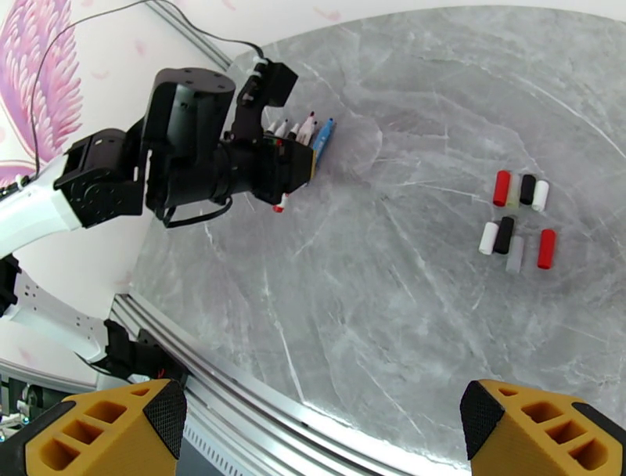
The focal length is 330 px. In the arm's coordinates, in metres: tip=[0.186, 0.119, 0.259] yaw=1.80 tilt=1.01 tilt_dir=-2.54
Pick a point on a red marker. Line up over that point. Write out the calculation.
Red marker: at (548, 235)
Where the gripper would land: (455, 380)
Gap right in the picture ≈ 0.122 m
Gap up in the picture ≈ 0.123 m
Picture right, in the arm's axes = (cos(yaw), sin(yaw)) = (cos(1.80), sin(1.80)) = (-0.227, 0.974)
Picture up, in the arm's axes = (-sin(yaw), cos(yaw)) = (-0.974, -0.227)
Move = gap right × picture right + gap up × picture up = 0.122 × (-0.227, 0.974) + 0.123 × (-0.974, -0.227) = (-0.147, 0.091) m
New position = tip + move = (0.186, 0.119) + (-0.147, 0.091) = (0.039, 0.210) m
Distance to move = √((-0.147)² + 0.091²) = 0.173 m
Lined up already (within 0.02 m)? 0.173 ≥ 0.02, so no
